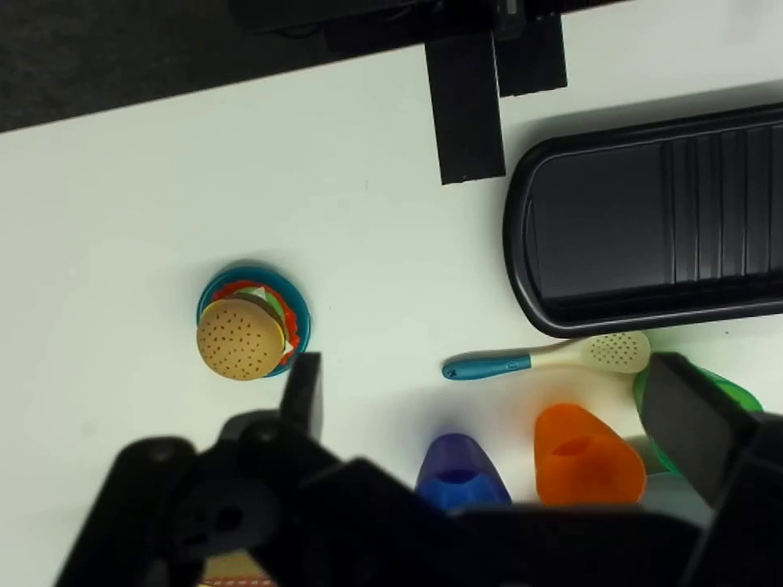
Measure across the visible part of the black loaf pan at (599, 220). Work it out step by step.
Actual span ~ 15.3 cm
Opposite edges: (676, 119), (704, 321)
Span in the image = sqrt((704 - 676)**2 + (321 - 119)**2) = 204 px
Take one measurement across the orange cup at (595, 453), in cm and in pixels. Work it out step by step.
Actual span ~ 7.5 cm
Opposite edges: (533, 454), (636, 453)
Span in the image = sqrt((636 - 533)**2 + (454 - 453)**2) = 103 px
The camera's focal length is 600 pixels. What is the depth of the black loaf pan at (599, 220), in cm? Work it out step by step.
Depth = focal length * actual span / span in the image = 600 * 15.3 / 204 = 45.0 cm
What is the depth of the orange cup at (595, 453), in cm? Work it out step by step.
Depth = focal length * actual span / span in the image = 600 * 7.5 / 103 = 43.7 cm
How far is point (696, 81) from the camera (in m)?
0.442
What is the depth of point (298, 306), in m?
0.500
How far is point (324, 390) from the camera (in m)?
0.535
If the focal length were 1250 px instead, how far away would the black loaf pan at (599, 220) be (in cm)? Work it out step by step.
Depth = focal length * actual span / span in the image = 1250 * 15.3 / 204 = 93.8 cm
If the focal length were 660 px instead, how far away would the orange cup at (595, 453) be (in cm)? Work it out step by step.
Depth = focal length * actual span / span in the image = 660 * 7.5 / 103 = 48.1 cm
